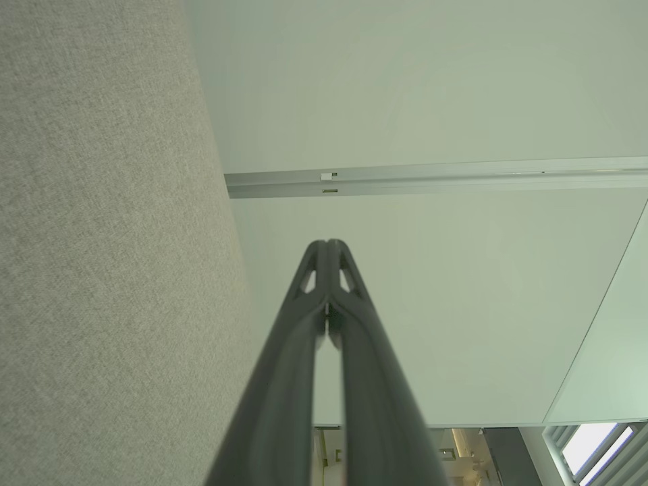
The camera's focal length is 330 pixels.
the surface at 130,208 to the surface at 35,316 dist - 8.8 centimetres
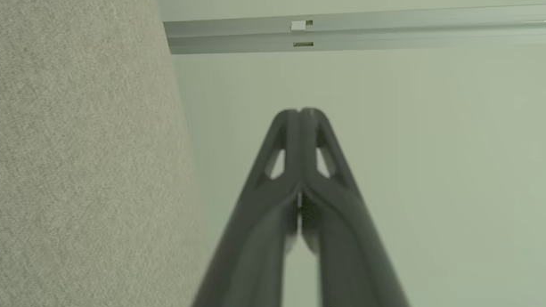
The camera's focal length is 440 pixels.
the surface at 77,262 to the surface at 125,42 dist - 14.9 centimetres
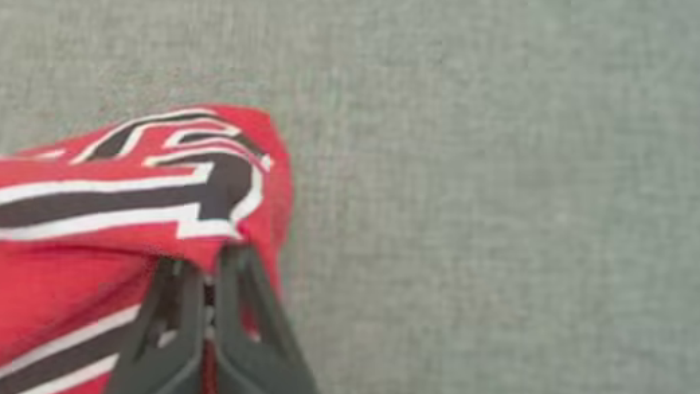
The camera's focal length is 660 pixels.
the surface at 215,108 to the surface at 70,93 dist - 3.6 centimetres
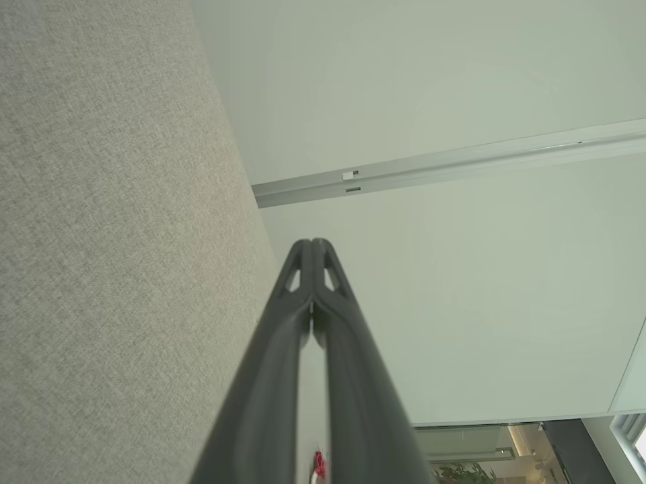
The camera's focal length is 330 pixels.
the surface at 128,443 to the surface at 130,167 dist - 15.5 centimetres
